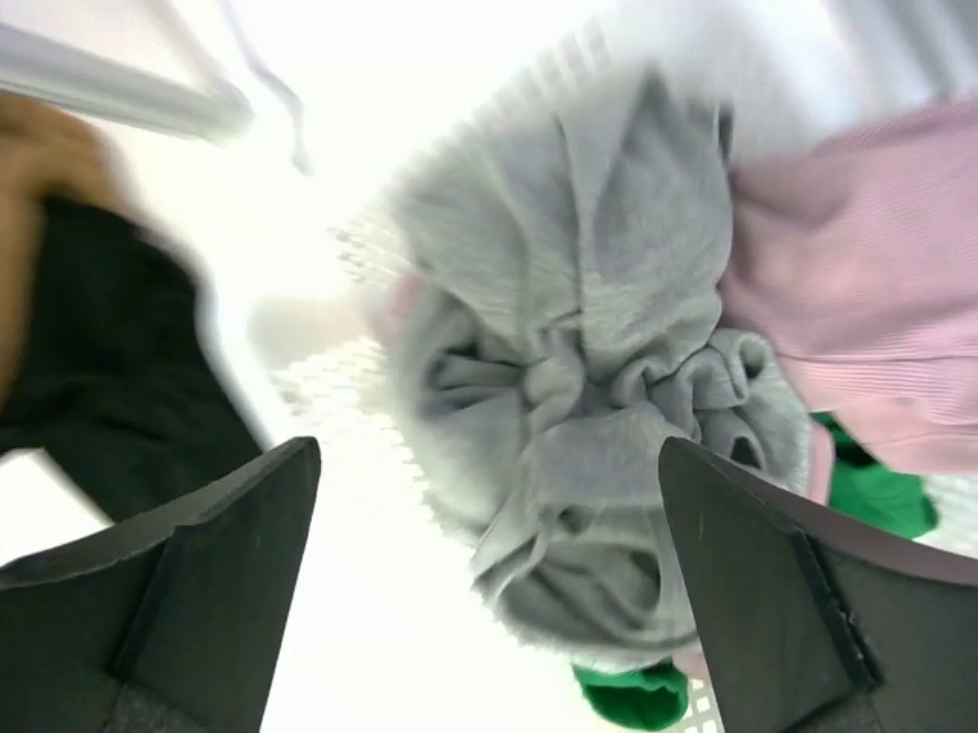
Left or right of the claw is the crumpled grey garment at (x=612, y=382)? Easy: right.
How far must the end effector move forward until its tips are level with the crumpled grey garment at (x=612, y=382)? Approx. 6.1cm.
